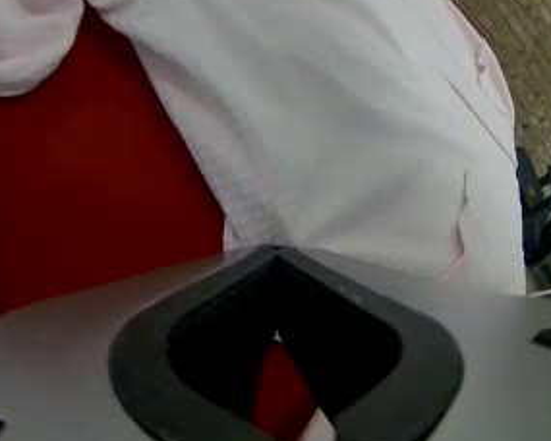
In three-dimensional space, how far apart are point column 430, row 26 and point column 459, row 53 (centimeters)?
~7.2 centimeters
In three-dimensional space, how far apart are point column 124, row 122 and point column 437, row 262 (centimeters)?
~18.0 centimeters
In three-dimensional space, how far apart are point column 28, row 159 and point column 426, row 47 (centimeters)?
~35.6 centimeters
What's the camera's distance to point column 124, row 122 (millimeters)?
~99 millimeters
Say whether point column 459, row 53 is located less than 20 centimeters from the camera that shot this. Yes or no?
no
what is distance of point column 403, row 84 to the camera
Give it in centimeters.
~20.4 centimeters
